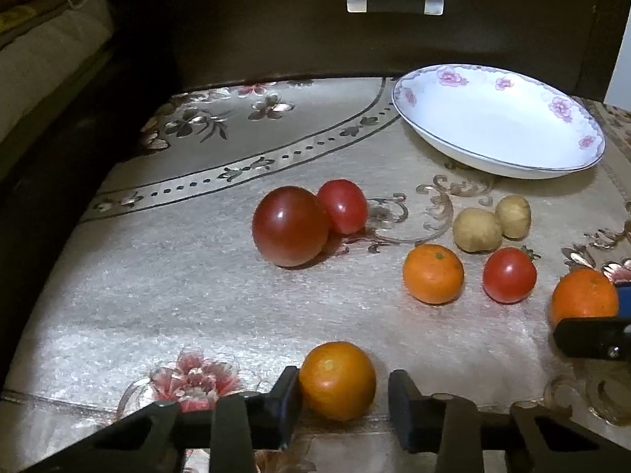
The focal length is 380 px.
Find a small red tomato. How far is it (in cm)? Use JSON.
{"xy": [343, 199], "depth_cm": 20.9}
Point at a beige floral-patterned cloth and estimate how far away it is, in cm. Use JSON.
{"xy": [160, 271], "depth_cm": 20.7}
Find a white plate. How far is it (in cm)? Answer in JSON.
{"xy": [503, 123], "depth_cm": 29.5}
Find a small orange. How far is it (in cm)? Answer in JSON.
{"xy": [337, 376], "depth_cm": 13.3}
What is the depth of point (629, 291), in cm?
14.3
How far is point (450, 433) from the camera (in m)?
0.082
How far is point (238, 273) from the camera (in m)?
0.206
